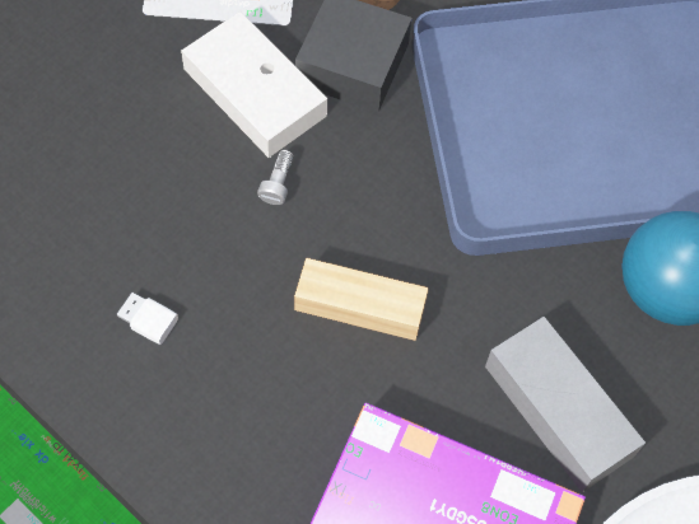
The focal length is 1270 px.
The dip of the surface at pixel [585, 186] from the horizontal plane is 0°.
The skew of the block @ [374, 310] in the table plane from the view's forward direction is 80°.
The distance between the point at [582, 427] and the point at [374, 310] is 11.4 cm.
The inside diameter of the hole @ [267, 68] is 0.8 cm.
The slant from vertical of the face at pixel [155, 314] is 89°.
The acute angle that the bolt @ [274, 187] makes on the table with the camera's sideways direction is 74°.
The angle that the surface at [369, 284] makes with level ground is 0°.
